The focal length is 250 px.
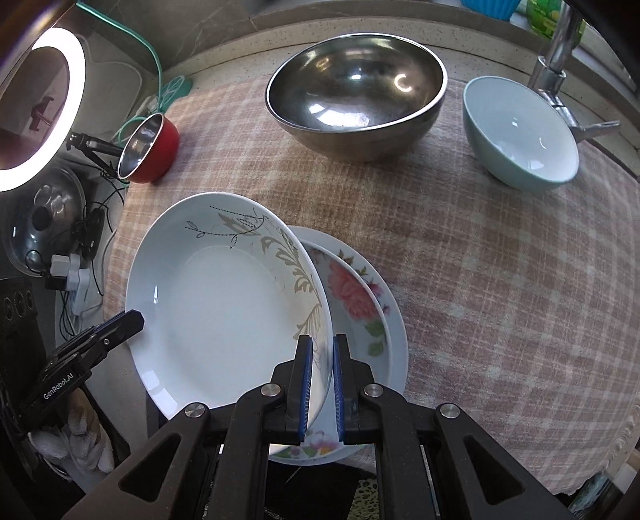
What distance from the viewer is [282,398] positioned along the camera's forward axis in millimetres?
74

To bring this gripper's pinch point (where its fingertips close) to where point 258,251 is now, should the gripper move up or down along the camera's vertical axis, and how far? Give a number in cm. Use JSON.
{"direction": "up", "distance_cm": 5.3}

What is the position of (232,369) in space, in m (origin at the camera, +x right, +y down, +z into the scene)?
(-0.062, 0.063, 0.154)

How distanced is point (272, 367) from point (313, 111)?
212 millimetres

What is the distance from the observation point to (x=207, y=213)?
0.494 feet

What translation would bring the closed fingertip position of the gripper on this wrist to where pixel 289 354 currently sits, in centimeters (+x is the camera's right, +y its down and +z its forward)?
(-2.0, 1.0, 1.4)

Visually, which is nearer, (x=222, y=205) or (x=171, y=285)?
(x=222, y=205)

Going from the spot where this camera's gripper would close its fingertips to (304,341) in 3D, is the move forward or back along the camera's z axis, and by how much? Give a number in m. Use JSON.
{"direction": "back", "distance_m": 0.018}

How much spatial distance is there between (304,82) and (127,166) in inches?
11.47

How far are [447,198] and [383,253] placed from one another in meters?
0.074

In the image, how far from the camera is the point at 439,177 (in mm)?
181

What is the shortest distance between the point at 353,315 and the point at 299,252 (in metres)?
0.063

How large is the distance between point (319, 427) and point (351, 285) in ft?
0.367

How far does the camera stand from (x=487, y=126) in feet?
0.468

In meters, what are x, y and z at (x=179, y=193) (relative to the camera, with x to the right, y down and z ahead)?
(-0.183, -0.109, 0.267)

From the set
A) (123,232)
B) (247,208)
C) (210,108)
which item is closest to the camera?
(247,208)

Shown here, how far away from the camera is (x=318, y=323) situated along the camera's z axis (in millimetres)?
125

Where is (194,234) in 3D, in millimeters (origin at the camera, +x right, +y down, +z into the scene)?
(-92, -32, 161)

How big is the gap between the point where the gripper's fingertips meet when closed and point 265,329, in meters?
0.042

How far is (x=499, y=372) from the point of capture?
0.505ft

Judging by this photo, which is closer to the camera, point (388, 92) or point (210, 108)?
point (388, 92)

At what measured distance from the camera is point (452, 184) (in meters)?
0.178

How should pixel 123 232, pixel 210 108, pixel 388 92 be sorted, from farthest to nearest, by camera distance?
1. pixel 123 232
2. pixel 210 108
3. pixel 388 92

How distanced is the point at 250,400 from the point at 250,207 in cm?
10.7

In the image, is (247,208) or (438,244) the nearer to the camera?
(247,208)

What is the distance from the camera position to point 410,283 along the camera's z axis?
0.602 ft

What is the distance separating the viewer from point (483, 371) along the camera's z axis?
158mm
